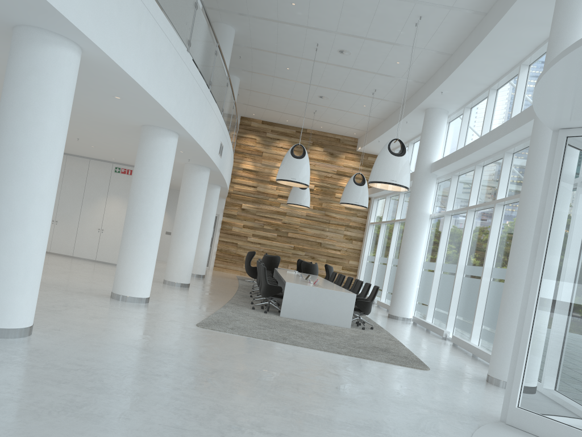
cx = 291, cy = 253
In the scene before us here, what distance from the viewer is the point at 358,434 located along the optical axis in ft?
13.5

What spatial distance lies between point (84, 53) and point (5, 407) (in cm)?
387

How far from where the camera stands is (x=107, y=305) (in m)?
8.05

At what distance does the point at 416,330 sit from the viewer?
1251 centimetres

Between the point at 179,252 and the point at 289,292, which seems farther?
the point at 179,252

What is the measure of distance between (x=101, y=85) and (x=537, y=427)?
21.6ft

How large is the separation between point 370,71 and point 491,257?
6.53 m

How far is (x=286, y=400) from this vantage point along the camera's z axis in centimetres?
470

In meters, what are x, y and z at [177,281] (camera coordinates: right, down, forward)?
(-2.84, 0.70, 12.64)

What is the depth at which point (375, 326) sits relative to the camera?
38.3 feet

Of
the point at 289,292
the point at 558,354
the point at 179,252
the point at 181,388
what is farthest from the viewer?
the point at 179,252

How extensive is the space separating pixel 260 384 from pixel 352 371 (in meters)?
1.80

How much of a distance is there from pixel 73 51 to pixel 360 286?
8.76 m

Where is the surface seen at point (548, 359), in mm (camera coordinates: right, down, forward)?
(2581, 1061, 5058)

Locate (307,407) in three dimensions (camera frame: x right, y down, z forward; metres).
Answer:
(0.15, 1.40, 4.59)

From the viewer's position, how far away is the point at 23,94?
497cm

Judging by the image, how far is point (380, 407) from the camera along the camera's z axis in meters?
5.03

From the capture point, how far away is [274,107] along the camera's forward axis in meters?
19.3

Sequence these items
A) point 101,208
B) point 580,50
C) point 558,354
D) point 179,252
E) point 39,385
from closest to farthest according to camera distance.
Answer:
point 580,50 → point 39,385 → point 558,354 → point 179,252 → point 101,208

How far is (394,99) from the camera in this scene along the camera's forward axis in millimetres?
15955

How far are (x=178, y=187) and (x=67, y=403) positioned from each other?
1722 cm

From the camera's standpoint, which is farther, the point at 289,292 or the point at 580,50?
the point at 289,292

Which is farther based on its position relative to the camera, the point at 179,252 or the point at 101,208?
the point at 101,208
